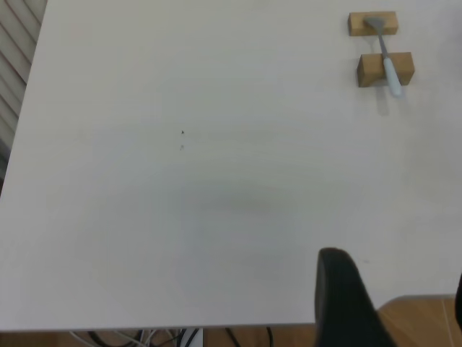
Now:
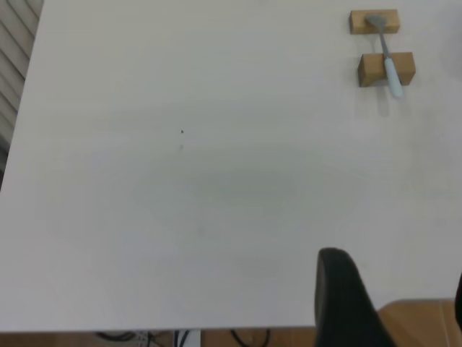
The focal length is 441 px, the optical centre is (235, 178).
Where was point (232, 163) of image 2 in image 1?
[232, 162]
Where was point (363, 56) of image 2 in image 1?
[362, 56]
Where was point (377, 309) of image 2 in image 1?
[376, 307]
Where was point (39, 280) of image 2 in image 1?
[40, 280]
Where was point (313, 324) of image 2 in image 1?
[313, 322]
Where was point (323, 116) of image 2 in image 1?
[323, 116]
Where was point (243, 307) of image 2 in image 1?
[245, 306]
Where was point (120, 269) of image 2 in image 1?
[122, 268]
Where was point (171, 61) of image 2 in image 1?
[172, 63]
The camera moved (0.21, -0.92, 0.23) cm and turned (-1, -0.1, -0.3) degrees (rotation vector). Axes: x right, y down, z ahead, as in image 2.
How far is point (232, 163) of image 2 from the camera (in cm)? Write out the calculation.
Same point in image 1: (232, 162)
Lens distortion: small
With the camera's turn undone = (232, 162) rotated by (1, 0.1, 0.3) degrees = (233, 154)
Disparity in y = 154 − 163 = -9 px, too small to triangulate
Depth by eye ≈ 52.4 cm
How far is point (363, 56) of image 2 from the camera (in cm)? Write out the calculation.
Same point in image 1: (362, 56)
Lens distortion: small
With the camera's turn undone = (362, 56) rotated by (1, 0.1, 0.3) degrees = (364, 48)
Disparity in y = 48 − 56 = -8 px, too small to triangulate
Depth by eye ≈ 53.9 cm
